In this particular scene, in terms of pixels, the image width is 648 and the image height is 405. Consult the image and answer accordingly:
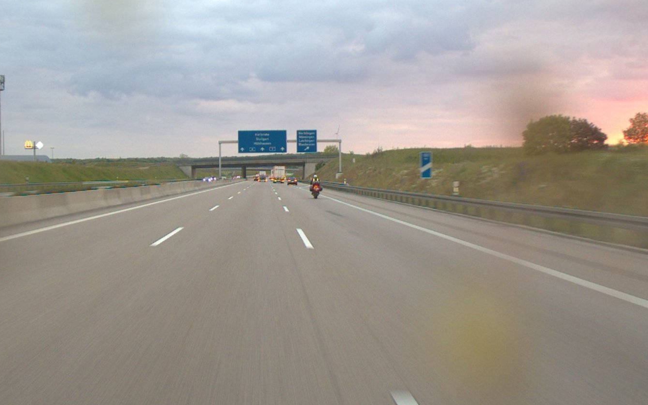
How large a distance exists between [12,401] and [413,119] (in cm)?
4284

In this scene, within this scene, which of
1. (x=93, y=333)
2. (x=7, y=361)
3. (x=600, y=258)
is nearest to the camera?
(x=7, y=361)

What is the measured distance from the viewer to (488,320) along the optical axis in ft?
28.5

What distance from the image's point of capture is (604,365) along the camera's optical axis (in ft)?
21.7

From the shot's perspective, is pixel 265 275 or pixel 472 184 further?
pixel 472 184

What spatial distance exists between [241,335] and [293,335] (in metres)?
0.51

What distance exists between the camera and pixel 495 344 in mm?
7382

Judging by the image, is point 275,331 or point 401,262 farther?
point 401,262

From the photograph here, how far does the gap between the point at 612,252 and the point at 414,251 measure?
13.9 ft

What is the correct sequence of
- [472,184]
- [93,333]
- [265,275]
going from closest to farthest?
[93,333] < [265,275] < [472,184]

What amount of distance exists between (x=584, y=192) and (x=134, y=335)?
25.9 m

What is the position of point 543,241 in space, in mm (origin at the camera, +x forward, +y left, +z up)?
(19497, -5366, -900)

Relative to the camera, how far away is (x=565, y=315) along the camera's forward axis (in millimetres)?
9031

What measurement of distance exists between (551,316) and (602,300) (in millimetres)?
1570

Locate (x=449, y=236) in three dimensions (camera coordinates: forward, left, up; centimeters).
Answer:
(2061, -326, -84)

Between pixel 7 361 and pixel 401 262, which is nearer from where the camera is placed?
pixel 7 361

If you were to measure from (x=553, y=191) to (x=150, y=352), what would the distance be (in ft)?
96.7

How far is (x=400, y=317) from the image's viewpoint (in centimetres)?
862

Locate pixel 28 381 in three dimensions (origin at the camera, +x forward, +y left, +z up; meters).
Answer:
(5.74, 2.20, -1.27)

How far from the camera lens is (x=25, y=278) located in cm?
1127

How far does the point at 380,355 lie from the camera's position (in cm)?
681

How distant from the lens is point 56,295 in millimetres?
9705

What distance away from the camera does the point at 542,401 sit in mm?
5500
